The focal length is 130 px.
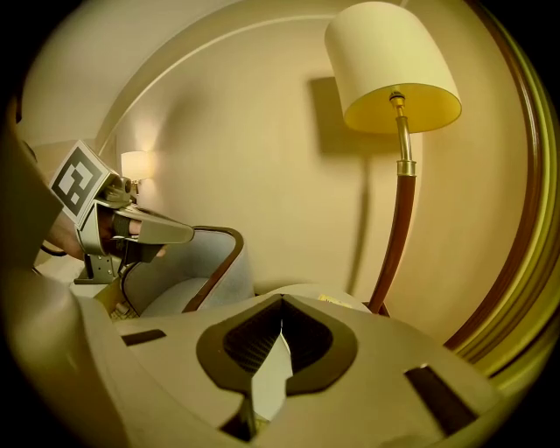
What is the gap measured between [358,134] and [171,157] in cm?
123.2

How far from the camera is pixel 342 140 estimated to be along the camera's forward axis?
21.78 inches

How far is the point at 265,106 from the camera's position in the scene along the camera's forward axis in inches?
21.86

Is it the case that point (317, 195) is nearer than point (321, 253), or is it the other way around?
point (317, 195)

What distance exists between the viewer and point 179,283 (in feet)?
2.681

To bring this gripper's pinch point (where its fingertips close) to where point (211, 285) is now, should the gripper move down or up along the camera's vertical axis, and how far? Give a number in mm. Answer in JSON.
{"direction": "down", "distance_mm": 165}

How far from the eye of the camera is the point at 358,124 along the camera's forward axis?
40.4cm

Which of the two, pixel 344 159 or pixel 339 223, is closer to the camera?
pixel 344 159

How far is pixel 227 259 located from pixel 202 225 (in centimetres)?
51.2

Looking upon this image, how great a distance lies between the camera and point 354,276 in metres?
0.811

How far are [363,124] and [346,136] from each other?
143mm

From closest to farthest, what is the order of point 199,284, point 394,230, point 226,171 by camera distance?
point 394,230 → point 226,171 → point 199,284

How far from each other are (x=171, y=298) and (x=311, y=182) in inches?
46.11

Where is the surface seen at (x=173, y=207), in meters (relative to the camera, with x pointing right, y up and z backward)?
(-0.890, 0.159, -0.916)

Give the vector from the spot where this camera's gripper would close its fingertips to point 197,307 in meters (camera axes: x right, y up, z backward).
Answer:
(-0.259, -0.205, -0.235)

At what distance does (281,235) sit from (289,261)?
0.191 meters

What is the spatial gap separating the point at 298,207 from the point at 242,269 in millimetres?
444

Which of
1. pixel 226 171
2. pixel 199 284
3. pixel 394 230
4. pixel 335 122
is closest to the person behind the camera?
pixel 394 230

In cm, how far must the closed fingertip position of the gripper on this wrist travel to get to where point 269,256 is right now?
79.1

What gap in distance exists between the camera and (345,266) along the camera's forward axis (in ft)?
2.612

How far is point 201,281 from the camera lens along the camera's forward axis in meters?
0.859

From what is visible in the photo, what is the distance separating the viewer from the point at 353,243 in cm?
73.1

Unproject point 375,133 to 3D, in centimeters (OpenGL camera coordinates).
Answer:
(48.3, 47.4, -49.8)

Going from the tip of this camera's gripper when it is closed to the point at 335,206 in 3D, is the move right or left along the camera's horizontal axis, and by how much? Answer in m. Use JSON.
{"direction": "right", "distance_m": 0.306}

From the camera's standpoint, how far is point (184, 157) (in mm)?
744

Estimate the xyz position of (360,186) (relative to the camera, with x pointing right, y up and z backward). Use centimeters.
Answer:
(42.3, 21.1, -61.5)

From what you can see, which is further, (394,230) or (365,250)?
(365,250)
